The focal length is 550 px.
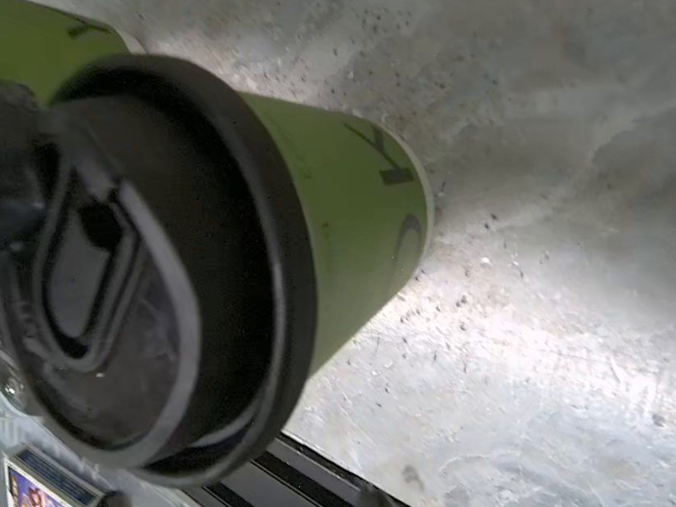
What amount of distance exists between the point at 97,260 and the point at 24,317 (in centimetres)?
3.4

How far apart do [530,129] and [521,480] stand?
10.6 centimetres

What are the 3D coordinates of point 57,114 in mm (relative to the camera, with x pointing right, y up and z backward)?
(-52, 24, -93)

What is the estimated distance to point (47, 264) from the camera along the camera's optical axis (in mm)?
105

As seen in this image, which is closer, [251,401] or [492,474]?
[251,401]

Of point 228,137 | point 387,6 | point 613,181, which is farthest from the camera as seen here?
point 387,6

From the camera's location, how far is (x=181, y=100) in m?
0.10

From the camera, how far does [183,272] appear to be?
86 mm

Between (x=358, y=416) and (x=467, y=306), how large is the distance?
0.206 feet

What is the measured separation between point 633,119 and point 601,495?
0.343 ft

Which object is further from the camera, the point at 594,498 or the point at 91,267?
the point at 594,498

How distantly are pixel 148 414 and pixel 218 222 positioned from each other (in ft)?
0.12

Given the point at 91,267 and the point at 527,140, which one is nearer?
the point at 91,267

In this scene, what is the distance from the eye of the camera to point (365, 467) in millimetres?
228

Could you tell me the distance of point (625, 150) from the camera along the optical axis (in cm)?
16.7

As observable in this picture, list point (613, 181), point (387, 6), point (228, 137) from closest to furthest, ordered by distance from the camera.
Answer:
point (228, 137)
point (613, 181)
point (387, 6)

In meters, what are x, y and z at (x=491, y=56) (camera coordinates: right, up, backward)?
(0.046, 0.057, -0.178)

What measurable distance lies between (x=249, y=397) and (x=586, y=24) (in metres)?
0.14

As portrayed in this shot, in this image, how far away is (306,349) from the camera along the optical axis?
0.330 ft

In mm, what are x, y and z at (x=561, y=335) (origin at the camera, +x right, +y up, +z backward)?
(65, -22, -184)

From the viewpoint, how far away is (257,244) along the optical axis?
0.10 metres

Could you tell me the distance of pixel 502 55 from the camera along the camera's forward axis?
17.6 cm

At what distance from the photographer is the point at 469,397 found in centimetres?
20.2
